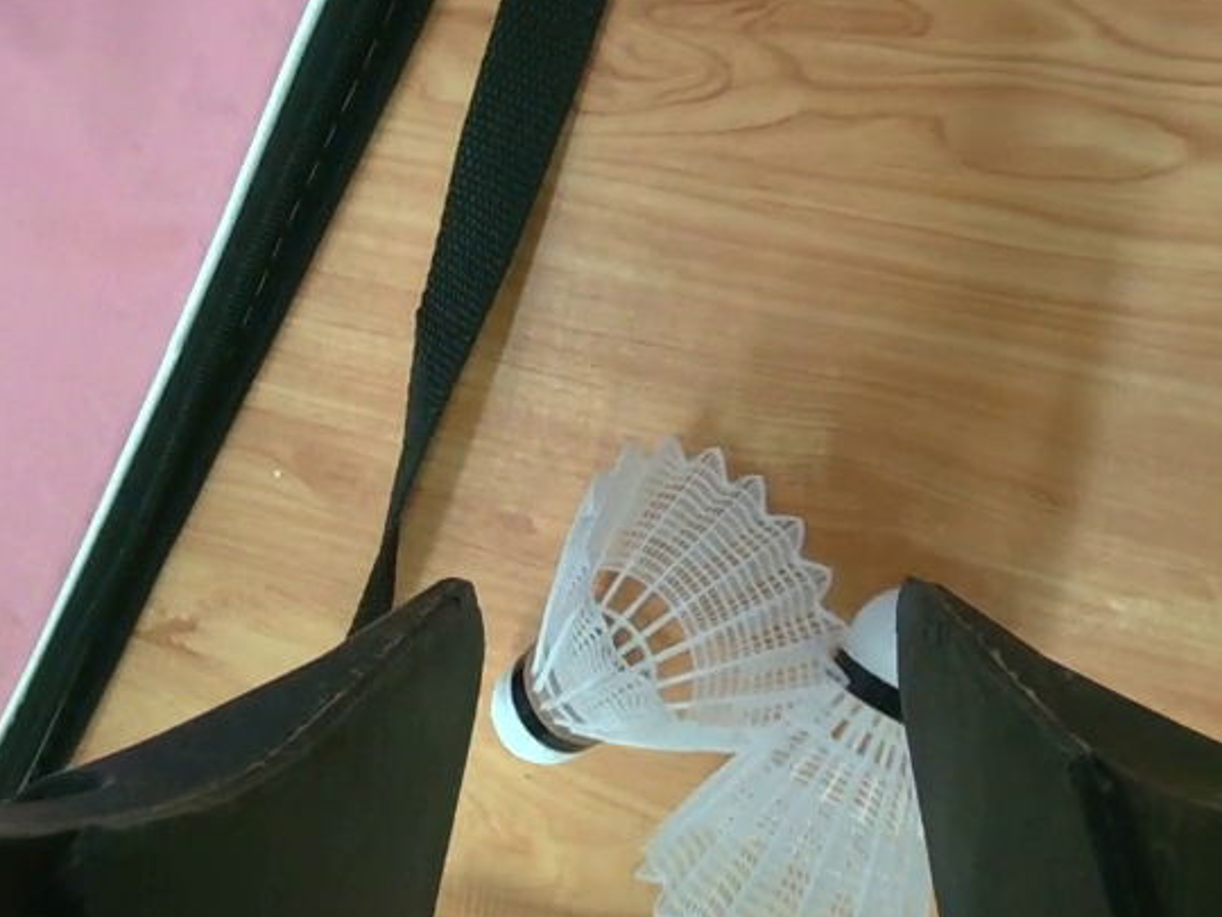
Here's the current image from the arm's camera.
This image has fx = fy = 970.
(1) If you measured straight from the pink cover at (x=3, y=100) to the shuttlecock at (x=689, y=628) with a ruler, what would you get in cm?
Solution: 18.7 cm
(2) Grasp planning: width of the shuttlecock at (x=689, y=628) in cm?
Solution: 6.0 cm
